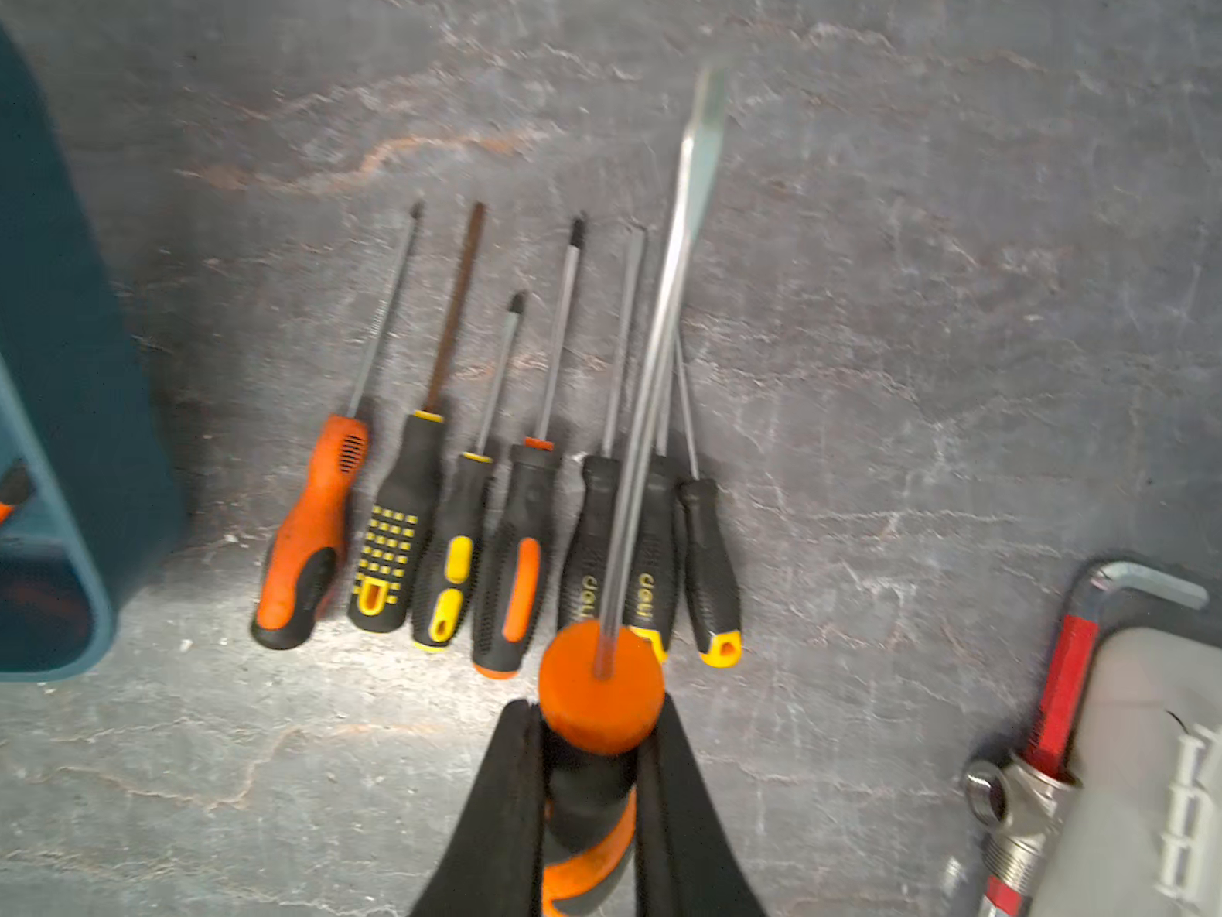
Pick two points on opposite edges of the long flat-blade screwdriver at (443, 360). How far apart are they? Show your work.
Real size ≈ 18.6 cm
Opposite edges: (369, 630), (485, 212)
Size in pixels = √((485 - 369)² + (630 - 212)²) = 434 px
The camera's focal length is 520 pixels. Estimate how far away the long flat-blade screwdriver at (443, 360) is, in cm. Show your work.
Depth = focal length × real size / size in pixels = 520 × 18.6 / 434 = 22.3 cm
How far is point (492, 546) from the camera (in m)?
0.229
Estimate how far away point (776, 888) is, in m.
0.248
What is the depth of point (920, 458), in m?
0.244
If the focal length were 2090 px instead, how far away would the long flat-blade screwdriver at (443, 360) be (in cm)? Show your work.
Depth = focal length × real size / size in pixels = 2090 × 18.6 / 434 = 89.6 cm
